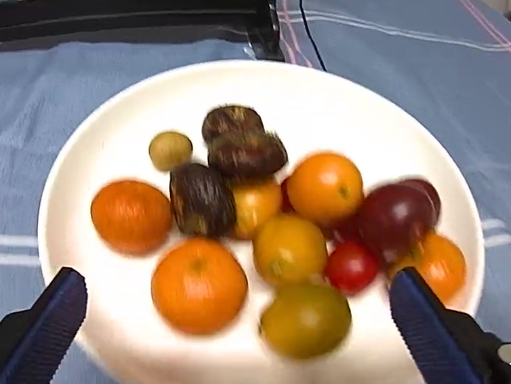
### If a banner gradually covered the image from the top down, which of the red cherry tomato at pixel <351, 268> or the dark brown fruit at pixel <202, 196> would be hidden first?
the dark brown fruit

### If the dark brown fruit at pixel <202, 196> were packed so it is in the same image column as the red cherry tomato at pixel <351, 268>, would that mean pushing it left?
no

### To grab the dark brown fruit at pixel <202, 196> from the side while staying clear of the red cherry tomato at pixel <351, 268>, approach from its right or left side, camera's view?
left

